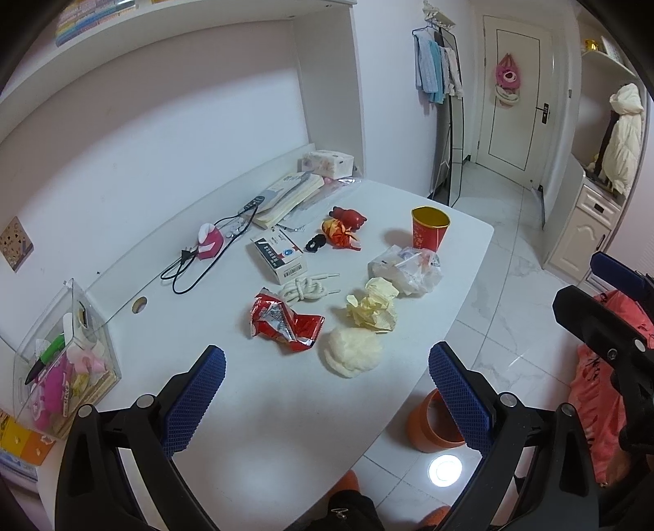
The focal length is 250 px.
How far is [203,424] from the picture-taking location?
29.4 cm

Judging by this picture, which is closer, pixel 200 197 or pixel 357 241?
pixel 357 241

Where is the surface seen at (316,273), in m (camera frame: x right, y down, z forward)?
(-0.017, -0.015, 0.471)

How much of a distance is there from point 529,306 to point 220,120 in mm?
1696

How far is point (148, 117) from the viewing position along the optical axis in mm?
346

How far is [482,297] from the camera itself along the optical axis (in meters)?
1.222

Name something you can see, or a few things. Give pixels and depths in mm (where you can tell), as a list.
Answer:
- clear organiser (62, 359)
- black cable (186, 256)
- orange bin (431, 421)
- red-and-yellow wrapper (339, 232): 497 mm
- pale round wad (351, 353): 332 mm
- red paper cup (427, 228): 414 mm

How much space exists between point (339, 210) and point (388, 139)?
80.3 centimetres

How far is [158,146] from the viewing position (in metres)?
0.403

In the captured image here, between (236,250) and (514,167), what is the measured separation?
3076 mm

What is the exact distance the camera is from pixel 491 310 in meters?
1.157

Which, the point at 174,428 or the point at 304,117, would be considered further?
the point at 304,117

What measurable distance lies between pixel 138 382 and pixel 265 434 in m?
0.270

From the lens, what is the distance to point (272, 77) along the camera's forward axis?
50.7cm

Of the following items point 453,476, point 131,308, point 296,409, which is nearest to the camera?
point 296,409

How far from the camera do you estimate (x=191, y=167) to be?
1.618 ft

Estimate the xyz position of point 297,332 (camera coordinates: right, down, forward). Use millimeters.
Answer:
(-41, 77, 368)

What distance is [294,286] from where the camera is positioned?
16.42 inches
